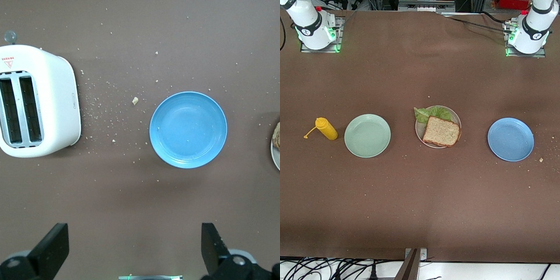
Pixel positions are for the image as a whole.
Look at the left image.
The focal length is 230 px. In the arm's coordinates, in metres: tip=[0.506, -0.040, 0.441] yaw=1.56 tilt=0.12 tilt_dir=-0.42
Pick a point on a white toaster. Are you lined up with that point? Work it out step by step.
White toaster: pixel (31, 101)
Spot straight below the gripper: (154, 132)
Offset right in the picture ~ -0.245 m
Offset up in the picture ~ 0.089 m
Picture right, in the arm's axes = (cos(yaw), sin(yaw)) = (cos(1.56), sin(1.56)) = (0.011, 1.000)
Picture up, in the arm's axes = (-sin(yaw), cos(yaw)) = (-1.000, 0.011)
Move = offset right * picture right + offset up * picture up = -0.245 * (0.011, 1.000) + 0.089 * (-1.000, 0.011) = (-0.092, -0.244) m
Goal = tip + move = (0.506, -0.040) + (-0.092, -0.244) = (0.414, -0.284) m
Length of the move = sqrt((-0.092)**2 + (-0.244)**2) = 0.261 m
Lined up (within 0.02 m)? 0.261 >= 0.02, so no
